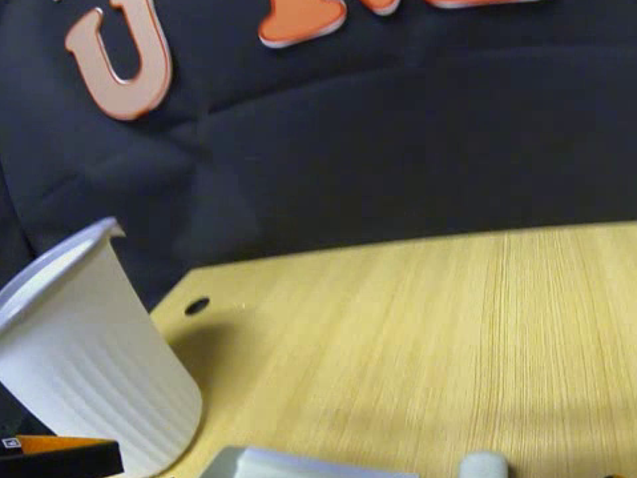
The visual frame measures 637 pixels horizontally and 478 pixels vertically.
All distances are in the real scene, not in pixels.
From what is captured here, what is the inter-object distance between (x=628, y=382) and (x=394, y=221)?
0.388 m

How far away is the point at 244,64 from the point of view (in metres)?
0.506

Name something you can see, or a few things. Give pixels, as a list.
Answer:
- cup (83, 352)

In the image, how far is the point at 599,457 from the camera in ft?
0.698

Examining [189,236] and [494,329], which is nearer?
[494,329]

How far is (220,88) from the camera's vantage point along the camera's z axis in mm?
539

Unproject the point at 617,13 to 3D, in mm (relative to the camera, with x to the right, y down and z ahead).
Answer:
(265, -288, 307)

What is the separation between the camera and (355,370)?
40.4cm

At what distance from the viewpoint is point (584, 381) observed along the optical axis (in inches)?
11.02

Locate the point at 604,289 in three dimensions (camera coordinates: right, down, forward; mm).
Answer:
(296, 55, 369)

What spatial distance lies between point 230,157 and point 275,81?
146mm

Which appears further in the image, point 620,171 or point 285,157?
point 285,157

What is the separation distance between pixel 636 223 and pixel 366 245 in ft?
1.280

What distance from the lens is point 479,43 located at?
39.4 centimetres

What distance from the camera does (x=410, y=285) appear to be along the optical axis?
1.658ft

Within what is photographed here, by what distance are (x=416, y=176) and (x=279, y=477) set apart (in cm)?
41.4

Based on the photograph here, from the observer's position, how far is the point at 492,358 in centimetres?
34.8

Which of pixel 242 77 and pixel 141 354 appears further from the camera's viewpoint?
pixel 242 77
